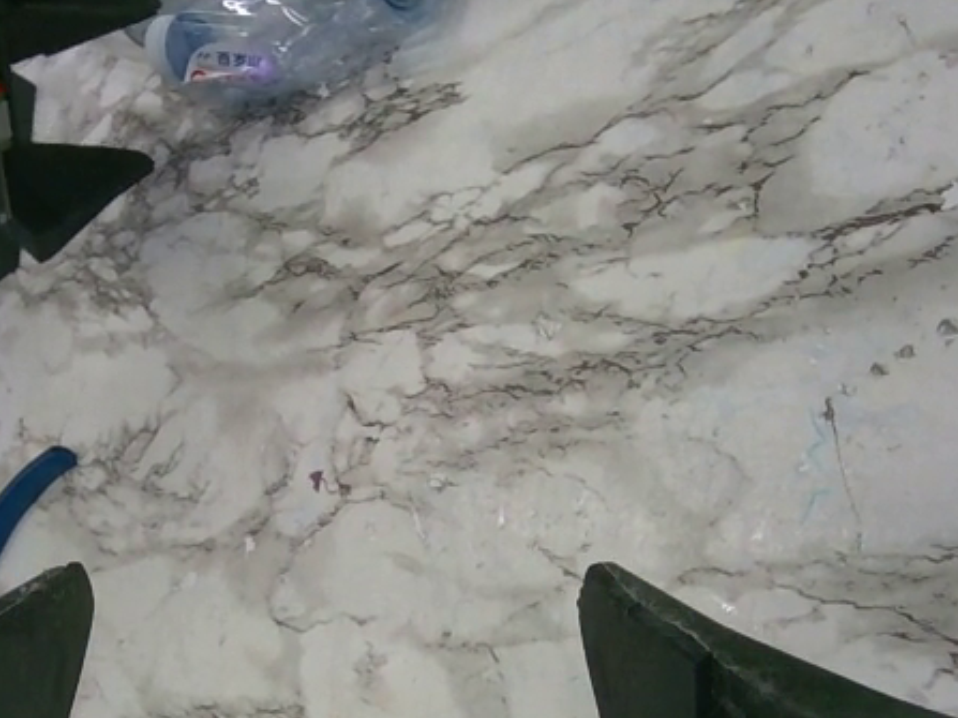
> If the robot clears objects from left to right in the image, which does it pick first, the bottle @ (307, 31) or the marble?
The bottle
> If depth keying removed only the more distant of the marble and the bottle @ (307, 31), would the bottle @ (307, 31) disappear from the picture?
Yes
> After giving the photo a quarter turn to the right, is the gripper above or below the marble?
Above
> With focus locked on the marble, does the bottle @ (307, 31) sit behind the focus or in front of the focus?
Behind the focus
> Does the bottle @ (307, 31) fall inside the right half of the frame?
No
